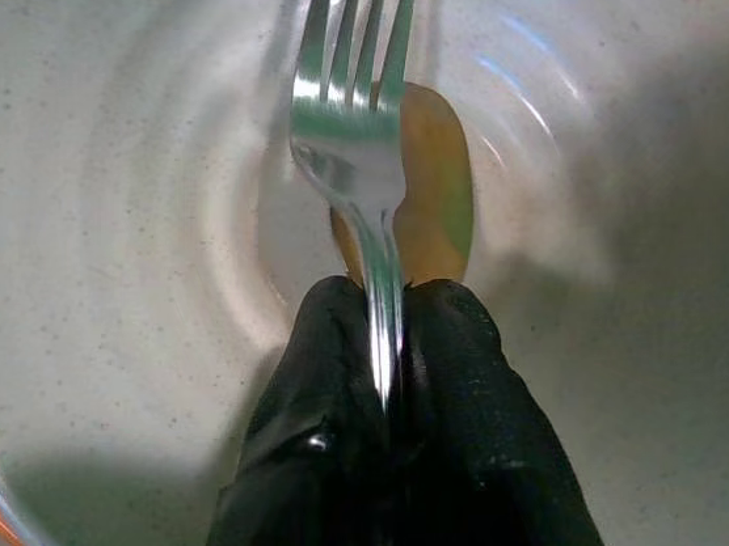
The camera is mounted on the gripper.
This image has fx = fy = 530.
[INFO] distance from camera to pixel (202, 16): 11.4cm.
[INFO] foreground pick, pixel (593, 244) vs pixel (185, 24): Pixel (185, 24).
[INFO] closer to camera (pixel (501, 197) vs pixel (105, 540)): Pixel (105, 540).
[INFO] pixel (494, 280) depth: 13.7cm.
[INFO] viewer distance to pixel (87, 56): 10.4cm.
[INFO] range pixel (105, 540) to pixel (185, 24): 10.3cm.
